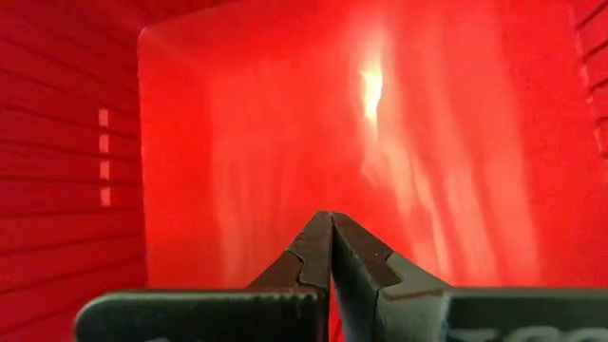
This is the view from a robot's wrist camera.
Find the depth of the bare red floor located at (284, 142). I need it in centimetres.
27.1

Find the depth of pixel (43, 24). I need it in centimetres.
22.9

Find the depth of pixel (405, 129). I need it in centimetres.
24.7

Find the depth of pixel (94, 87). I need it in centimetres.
26.7

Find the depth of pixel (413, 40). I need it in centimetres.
24.9

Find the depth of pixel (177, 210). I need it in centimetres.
29.4

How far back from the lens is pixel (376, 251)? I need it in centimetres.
7.4

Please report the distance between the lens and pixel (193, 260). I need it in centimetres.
28.7

